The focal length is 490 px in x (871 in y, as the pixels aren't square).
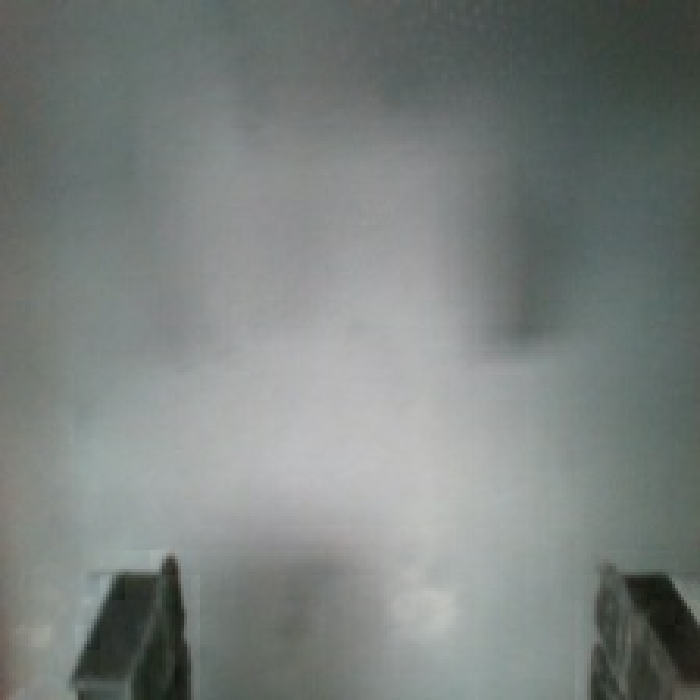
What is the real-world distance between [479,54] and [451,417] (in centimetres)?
4.4

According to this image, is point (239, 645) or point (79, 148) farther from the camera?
point (239, 645)

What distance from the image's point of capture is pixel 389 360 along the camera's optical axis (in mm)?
110

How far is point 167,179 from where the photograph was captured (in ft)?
0.330

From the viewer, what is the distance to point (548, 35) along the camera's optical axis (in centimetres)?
9.6

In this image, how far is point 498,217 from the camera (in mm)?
103

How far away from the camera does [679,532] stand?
11.7 cm

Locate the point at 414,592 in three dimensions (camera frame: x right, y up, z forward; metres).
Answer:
(0.015, -0.034, 0.121)

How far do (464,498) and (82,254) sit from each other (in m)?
0.089

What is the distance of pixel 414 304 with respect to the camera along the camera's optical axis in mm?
107

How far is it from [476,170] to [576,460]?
45mm

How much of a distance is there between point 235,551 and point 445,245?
0.064 m

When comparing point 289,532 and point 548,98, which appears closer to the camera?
point 548,98

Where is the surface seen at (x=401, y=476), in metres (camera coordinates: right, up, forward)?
(0.011, -0.017, 0.115)

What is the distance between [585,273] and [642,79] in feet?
0.077

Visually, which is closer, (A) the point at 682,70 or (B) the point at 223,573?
(A) the point at 682,70

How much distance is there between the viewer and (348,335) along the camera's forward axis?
4.28 inches

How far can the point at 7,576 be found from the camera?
0.395 feet

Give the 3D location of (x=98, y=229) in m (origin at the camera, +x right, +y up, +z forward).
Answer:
(-0.053, 0.013, 0.102)

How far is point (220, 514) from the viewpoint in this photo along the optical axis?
0.117 metres

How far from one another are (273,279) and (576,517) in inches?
3.02
